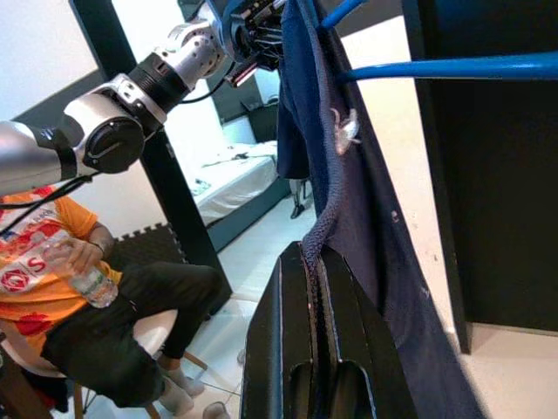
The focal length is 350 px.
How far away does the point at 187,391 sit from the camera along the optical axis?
124.6cm

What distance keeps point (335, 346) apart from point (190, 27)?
357 mm

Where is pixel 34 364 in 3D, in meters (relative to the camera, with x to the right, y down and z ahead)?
(-0.668, 0.440, 0.962)

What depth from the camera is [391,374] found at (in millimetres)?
66

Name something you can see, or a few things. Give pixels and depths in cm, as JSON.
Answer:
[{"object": "seated person", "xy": [78, 314], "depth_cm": 96.8}]

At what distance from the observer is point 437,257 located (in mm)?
1014

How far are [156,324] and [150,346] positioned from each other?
0.07 metres

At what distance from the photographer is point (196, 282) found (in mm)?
1160

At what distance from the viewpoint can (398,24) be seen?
83.6 cm

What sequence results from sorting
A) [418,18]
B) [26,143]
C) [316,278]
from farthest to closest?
1. [418,18]
2. [26,143]
3. [316,278]

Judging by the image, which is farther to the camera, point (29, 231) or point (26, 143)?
point (29, 231)

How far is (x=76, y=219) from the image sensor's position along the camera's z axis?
3.518 ft

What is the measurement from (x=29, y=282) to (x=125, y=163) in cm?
78.9

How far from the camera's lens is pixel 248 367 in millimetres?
69

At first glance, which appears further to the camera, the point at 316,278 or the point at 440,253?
the point at 440,253

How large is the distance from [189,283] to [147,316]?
0.522 feet

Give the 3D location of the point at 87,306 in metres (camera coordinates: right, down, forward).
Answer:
(-0.535, 0.289, 0.982)

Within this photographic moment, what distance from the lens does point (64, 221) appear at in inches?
40.58
